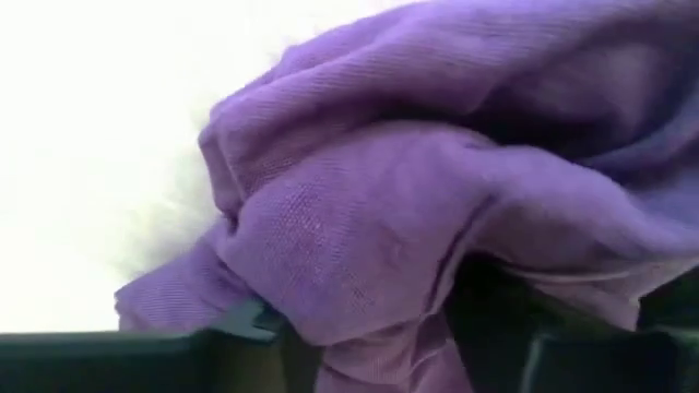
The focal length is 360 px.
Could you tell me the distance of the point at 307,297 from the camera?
0.242ft

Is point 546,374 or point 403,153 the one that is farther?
point 403,153

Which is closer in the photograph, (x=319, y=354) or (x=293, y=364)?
(x=293, y=364)

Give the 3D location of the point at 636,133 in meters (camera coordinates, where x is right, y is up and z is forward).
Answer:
(0.068, 0.016, 0.086)

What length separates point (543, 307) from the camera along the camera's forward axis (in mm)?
66

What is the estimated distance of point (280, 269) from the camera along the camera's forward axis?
8.6 cm

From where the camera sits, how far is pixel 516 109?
85 millimetres

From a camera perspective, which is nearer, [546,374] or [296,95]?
[546,374]

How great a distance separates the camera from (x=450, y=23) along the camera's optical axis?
75 millimetres

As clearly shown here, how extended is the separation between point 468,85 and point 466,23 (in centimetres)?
1.3

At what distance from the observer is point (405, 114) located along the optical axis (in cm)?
8.4

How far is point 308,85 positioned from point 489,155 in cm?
4.4

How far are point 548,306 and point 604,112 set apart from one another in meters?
0.05

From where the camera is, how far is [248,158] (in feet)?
0.28

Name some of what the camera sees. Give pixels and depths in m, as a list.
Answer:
- purple folds [437, 197]: 0.081 m

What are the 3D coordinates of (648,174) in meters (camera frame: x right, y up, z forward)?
(0.072, 0.006, 0.086)

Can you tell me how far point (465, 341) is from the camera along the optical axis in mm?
88
